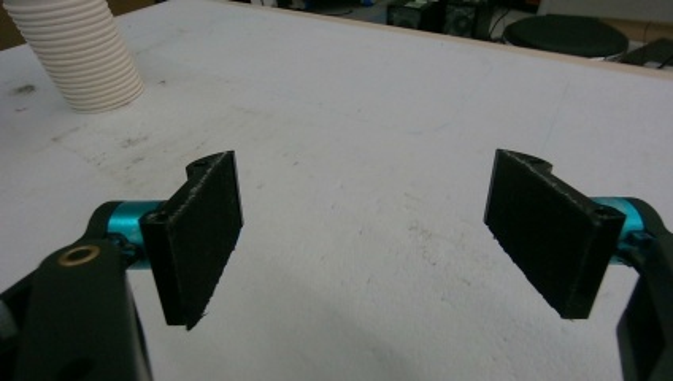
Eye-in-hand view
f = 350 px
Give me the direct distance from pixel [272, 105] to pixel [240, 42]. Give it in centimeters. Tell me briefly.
Straight line: 18.8 cm.
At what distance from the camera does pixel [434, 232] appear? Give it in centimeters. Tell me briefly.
Somewhere near 19.7 cm.
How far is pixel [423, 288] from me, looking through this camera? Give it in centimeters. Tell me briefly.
Roughly 17.2 cm.
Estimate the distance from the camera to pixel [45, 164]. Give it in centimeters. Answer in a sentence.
The depth is 27.2 cm.
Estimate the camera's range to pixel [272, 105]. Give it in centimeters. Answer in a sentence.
It's about 31.8 cm away.
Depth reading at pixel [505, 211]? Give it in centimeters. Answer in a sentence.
It's about 10.2 cm away.
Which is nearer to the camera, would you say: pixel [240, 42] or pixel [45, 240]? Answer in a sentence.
That would be pixel [45, 240].
